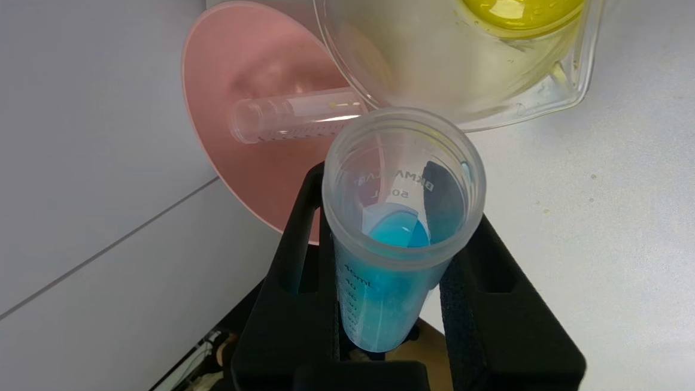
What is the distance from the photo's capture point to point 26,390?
1.157 feet

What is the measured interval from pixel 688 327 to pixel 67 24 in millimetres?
403

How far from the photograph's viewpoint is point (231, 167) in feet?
0.911

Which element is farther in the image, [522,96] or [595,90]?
[595,90]

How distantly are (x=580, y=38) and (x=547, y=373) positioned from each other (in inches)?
3.04

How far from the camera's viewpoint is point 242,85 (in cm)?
26.8

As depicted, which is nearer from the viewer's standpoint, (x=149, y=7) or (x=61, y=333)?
(x=149, y=7)

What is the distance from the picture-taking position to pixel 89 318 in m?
0.377

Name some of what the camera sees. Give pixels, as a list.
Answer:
- beaker (455,41)

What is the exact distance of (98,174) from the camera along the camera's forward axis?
0.300 metres

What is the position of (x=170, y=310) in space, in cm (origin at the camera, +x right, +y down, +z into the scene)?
(-23.0, 14.9, 50.4)

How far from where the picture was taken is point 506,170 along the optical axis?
0.234 metres

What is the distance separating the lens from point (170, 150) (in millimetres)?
354

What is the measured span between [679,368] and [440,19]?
0.257 metres

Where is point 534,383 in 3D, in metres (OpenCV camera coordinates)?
(0.031, 0.031, 0.064)

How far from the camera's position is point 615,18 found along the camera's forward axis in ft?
0.544

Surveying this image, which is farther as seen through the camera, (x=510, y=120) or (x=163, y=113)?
(x=163, y=113)

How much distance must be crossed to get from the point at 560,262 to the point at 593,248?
24mm
